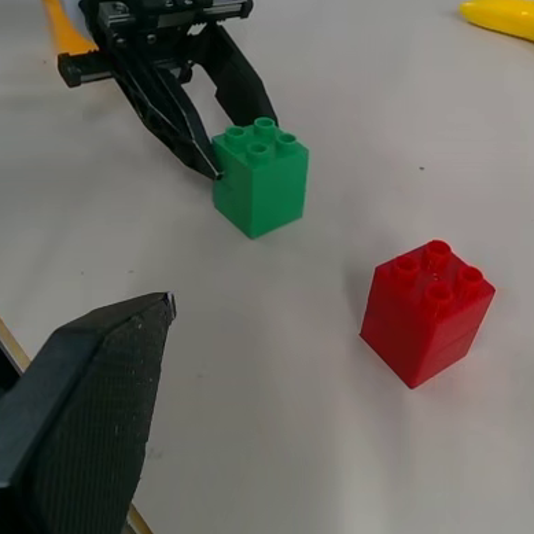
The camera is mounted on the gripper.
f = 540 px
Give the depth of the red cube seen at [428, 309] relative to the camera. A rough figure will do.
Estimated at 18 cm.
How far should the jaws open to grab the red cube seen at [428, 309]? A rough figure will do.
It's about 5 cm across.
